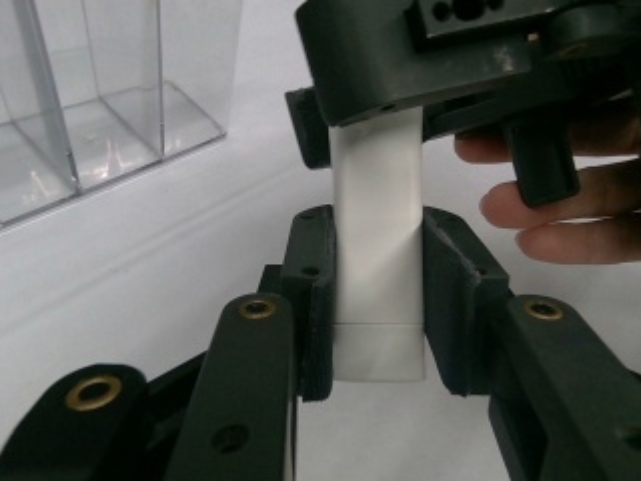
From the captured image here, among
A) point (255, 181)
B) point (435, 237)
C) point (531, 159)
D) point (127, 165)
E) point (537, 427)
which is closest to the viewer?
point (537, 427)

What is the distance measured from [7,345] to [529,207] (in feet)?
0.589

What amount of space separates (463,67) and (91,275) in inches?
6.21

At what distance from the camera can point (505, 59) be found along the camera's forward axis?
8.2 centimetres

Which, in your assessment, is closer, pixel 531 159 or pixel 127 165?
pixel 531 159

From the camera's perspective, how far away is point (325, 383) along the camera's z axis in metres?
0.080

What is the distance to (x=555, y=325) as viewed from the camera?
2.59 inches

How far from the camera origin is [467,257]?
80mm

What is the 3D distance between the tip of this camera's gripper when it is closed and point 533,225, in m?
0.062

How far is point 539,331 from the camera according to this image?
64mm

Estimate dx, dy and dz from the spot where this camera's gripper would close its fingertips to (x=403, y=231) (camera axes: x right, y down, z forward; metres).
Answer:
(0.002, -0.004, -0.018)

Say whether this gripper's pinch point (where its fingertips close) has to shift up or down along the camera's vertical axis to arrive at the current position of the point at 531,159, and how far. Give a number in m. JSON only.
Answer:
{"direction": "up", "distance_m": 0.028}

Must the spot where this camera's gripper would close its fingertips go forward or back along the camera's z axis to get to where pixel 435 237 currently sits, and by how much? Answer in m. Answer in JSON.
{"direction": "back", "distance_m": 0.022}

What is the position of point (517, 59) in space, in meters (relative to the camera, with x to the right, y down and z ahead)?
(0.038, -0.035, 0.082)

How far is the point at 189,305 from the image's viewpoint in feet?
0.583

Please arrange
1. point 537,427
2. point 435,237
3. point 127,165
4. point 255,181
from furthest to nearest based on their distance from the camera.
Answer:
1. point 255,181
2. point 127,165
3. point 435,237
4. point 537,427

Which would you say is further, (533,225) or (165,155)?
(165,155)

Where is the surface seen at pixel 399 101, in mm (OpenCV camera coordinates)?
(15, -26, 81)

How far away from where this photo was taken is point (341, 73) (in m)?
0.082

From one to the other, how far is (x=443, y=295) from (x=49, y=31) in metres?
0.143

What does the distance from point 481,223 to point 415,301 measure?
181 mm

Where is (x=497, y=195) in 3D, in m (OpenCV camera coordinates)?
(0.058, -0.015, 0.140)

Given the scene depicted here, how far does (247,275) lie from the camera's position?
194mm

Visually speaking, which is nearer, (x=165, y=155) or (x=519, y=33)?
(x=519, y=33)

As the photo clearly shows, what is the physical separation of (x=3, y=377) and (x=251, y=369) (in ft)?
0.429

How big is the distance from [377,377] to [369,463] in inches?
3.21

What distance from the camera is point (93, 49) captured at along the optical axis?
15.3cm
